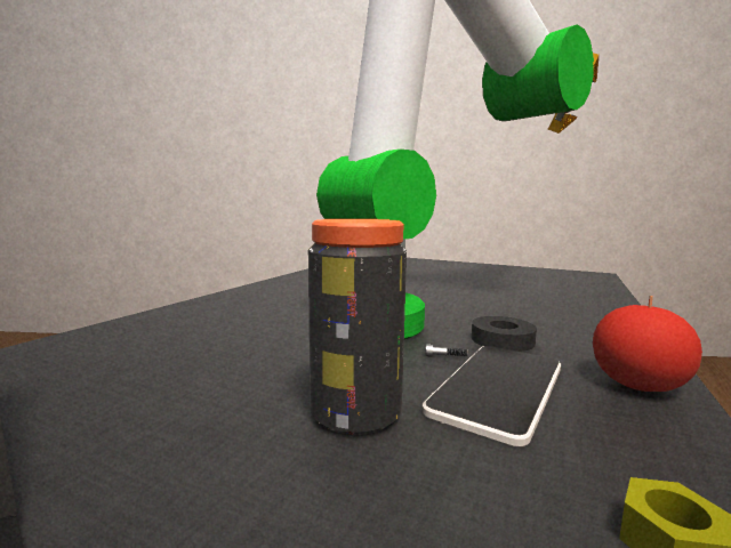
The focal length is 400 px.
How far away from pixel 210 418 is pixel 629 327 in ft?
1.11

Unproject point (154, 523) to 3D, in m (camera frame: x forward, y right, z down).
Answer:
(0.196, -0.104, 0.123)

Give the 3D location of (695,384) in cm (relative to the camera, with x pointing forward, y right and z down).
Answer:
(35.7, 29.6, 9.9)

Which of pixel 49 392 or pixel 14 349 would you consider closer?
pixel 49 392

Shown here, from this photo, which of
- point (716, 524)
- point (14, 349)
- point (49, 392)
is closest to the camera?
point (716, 524)

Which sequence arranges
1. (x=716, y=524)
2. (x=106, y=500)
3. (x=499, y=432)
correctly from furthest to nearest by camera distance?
(x=499, y=432)
(x=106, y=500)
(x=716, y=524)

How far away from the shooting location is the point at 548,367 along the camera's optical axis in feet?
1.21

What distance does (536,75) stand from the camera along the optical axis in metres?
0.50

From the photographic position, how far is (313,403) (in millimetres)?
280

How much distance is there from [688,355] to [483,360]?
157 mm

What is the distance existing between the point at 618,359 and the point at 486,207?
2.48 m

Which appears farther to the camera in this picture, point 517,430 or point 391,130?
point 391,130

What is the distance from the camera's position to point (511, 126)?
8.440ft

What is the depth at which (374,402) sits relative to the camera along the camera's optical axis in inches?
10.40

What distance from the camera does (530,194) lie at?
8.666ft

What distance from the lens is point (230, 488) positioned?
22.1cm

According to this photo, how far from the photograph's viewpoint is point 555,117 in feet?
2.37

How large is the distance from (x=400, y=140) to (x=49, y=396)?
1.319 feet

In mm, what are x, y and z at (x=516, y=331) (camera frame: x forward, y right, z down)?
(436, 166, 63)

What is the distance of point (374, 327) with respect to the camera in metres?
0.25

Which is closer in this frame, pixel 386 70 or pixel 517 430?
pixel 517 430

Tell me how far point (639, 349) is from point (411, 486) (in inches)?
8.70

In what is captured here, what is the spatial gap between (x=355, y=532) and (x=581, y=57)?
1.919 feet
